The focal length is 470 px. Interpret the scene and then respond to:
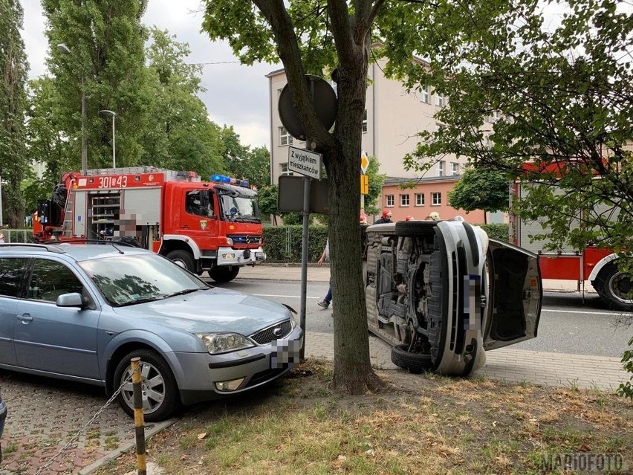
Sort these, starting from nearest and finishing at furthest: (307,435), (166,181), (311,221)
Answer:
(307,435) → (166,181) → (311,221)

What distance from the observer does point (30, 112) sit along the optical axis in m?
37.6

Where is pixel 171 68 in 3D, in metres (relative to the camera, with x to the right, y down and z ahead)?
(-10.94, -12.83, 35.53)

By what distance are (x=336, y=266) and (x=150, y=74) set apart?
78.0ft

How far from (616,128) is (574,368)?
366 centimetres

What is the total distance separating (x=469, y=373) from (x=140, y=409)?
3.29 meters

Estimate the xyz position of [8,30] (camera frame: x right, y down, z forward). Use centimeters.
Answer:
(-2059, -1381, 3136)

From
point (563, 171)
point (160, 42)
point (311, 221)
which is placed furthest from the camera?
point (160, 42)

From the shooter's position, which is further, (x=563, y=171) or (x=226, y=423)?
(x=226, y=423)

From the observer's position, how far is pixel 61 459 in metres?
3.49

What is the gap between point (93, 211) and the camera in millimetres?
13938

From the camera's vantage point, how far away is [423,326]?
16.4 ft

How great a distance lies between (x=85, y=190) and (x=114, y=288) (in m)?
10.7

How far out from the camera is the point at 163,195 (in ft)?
41.4

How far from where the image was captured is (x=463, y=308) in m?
4.39

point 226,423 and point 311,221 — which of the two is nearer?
point 226,423

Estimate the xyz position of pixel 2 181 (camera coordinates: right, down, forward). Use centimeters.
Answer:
(-2036, -361, 3042)

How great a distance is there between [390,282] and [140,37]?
2289cm

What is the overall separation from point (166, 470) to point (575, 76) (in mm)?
3680

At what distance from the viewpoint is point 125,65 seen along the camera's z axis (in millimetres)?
22781

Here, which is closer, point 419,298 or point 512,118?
point 512,118

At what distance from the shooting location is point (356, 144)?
4.22 meters

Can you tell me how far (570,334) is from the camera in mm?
7051
